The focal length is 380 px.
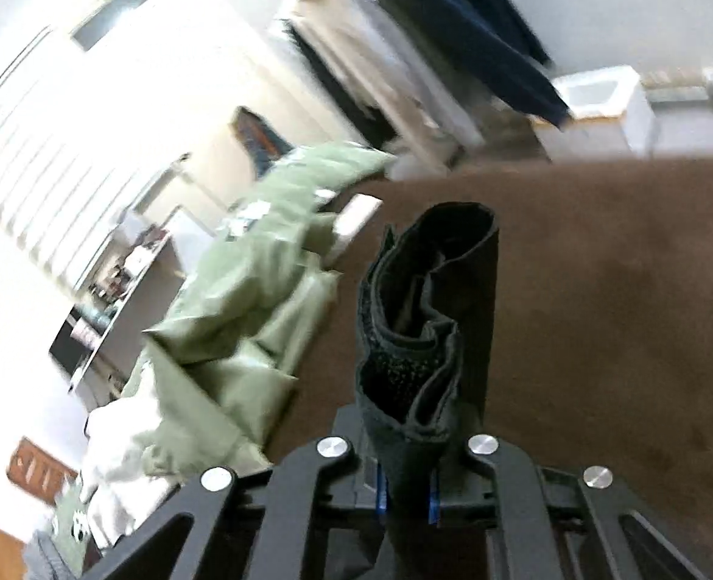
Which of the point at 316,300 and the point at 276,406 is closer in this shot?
the point at 276,406

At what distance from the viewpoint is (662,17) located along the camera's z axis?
57.2 centimetres

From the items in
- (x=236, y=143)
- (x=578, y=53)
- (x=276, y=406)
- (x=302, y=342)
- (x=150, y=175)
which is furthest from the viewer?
(x=236, y=143)

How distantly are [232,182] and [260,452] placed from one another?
6.468 ft

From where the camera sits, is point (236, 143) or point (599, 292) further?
point (236, 143)

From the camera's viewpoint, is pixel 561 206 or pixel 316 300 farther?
pixel 316 300

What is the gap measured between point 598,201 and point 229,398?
478 millimetres

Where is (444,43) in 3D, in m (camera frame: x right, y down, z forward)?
(0.224, -0.676, 0.844)

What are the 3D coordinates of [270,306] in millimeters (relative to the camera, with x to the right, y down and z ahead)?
(-129, 25, 553)

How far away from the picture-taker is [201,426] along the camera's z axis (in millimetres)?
405

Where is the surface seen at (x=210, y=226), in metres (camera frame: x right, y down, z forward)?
(-0.875, -0.363, 2.084)

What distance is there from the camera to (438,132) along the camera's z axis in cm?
129.3

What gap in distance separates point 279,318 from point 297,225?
15.3 cm

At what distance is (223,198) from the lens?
2097mm

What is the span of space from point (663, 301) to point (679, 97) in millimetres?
1146

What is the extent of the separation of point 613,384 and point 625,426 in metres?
0.031

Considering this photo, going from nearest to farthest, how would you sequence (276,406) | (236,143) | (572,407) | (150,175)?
(572,407), (276,406), (150,175), (236,143)

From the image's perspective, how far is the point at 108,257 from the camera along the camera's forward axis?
70.42 inches

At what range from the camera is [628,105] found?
0.692 meters

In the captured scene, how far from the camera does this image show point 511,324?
0.287 m

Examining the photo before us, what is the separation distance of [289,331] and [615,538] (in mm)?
495

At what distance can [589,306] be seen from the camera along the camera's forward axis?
0.772 ft

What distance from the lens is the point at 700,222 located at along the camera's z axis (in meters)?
0.189
